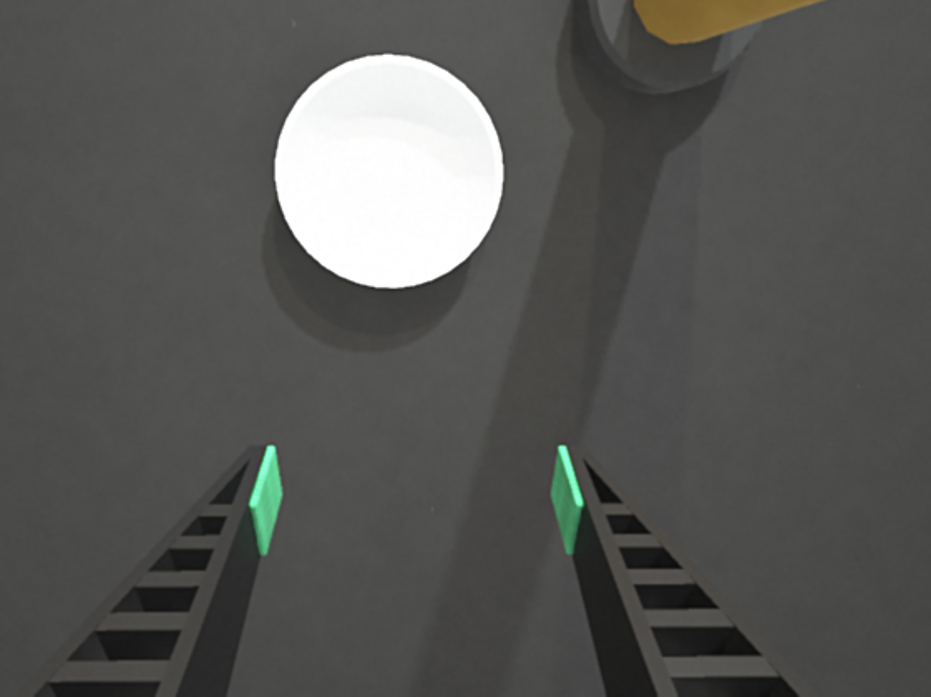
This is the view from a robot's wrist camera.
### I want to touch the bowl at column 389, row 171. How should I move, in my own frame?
Left: 14 mm, up: 13 mm and forward: 185 mm

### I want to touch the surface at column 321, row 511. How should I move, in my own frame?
Left: 56 mm, down: 171 mm and forward: 135 mm

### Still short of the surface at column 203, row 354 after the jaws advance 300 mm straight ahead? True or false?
False

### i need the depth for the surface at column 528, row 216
299 mm

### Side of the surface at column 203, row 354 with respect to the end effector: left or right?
Left

